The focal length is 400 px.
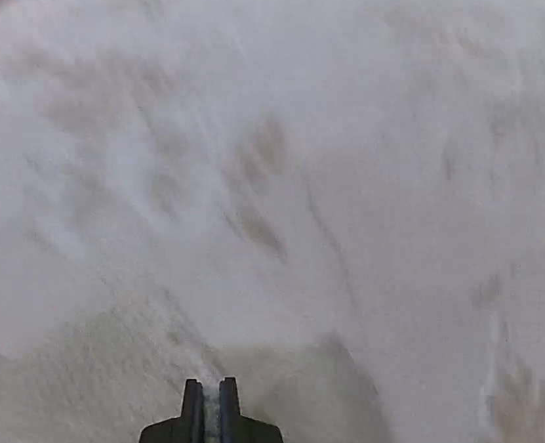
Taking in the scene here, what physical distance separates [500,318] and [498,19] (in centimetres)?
28.8

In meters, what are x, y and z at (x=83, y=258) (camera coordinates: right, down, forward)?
(-0.094, 0.017, 0.187)

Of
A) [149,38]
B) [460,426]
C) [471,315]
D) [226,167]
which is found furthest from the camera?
[149,38]

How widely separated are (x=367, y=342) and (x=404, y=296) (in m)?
0.03

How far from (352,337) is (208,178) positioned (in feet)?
0.35

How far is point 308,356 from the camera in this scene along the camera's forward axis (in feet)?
0.48

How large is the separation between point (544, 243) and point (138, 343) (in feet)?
0.64

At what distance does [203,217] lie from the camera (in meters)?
0.19

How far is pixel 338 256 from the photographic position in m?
0.17

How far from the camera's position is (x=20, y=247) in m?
0.20

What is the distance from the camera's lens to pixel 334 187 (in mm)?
192

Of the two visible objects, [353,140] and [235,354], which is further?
[353,140]

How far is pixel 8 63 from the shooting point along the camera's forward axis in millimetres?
337

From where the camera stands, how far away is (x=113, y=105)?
25.4 cm

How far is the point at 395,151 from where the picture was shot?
20.2 cm

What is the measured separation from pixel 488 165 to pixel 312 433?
160 mm

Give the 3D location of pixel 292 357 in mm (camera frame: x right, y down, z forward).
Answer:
(9, 51, 148)

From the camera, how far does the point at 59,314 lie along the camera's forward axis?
17.0cm

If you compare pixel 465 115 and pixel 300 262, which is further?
pixel 465 115

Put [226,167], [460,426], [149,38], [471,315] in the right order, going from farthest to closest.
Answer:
[149,38], [226,167], [471,315], [460,426]

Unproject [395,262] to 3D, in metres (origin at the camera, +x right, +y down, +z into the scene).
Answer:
(0.053, 0.016, 0.167)

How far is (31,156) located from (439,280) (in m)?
0.26
